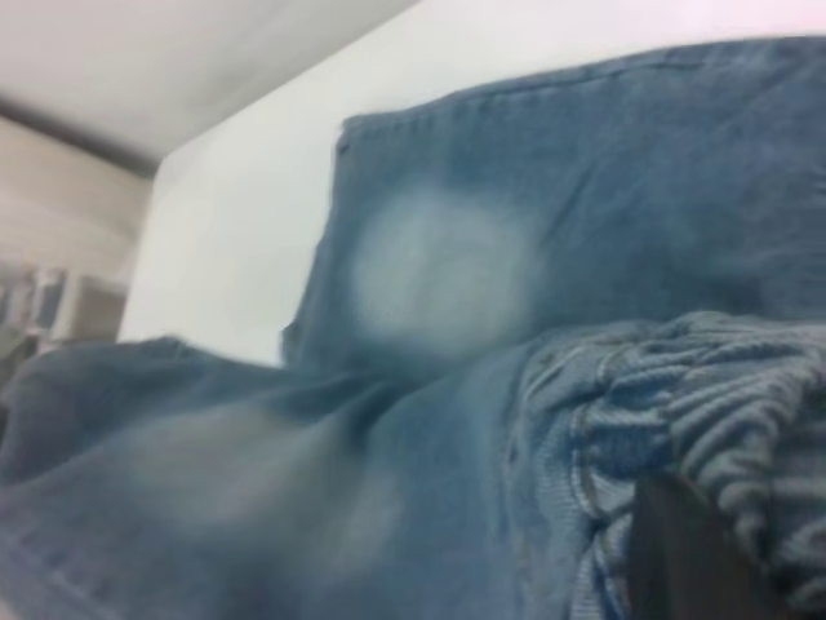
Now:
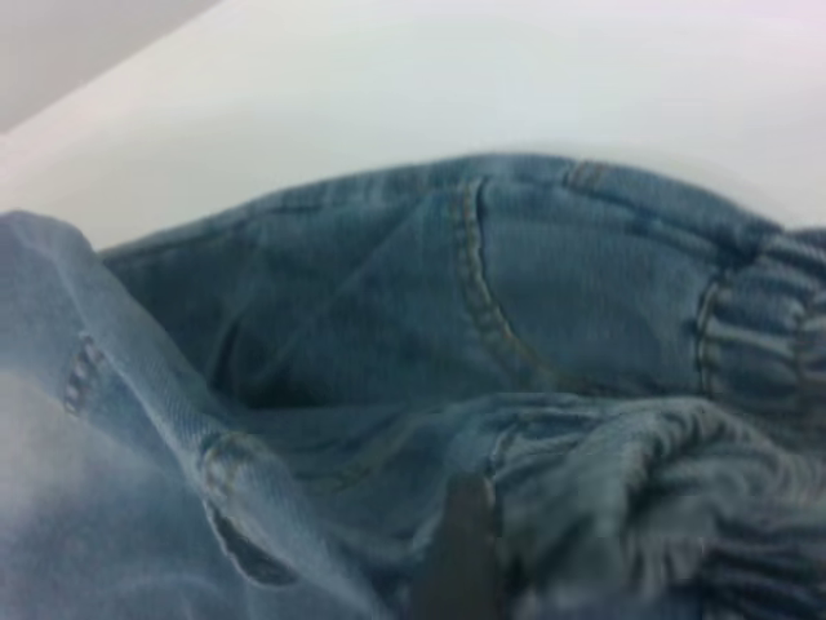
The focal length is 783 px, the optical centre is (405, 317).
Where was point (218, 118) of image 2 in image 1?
out of view
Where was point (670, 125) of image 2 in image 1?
out of view
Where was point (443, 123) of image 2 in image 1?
out of view
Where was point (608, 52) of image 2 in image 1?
out of view
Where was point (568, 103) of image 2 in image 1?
out of view
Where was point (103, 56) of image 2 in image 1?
out of view
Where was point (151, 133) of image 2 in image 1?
out of view
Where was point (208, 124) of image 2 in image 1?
out of view
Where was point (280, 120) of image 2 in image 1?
out of view
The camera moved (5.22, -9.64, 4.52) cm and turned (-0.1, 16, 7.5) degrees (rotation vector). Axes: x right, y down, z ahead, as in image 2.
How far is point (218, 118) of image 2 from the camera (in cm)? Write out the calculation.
Same point in image 1: out of view, so can't triangulate
Depth by eye ≈ 40.5 cm
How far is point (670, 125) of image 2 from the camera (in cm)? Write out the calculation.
Same point in image 1: out of view, so can't triangulate
Depth by eye ≈ 24.7 cm
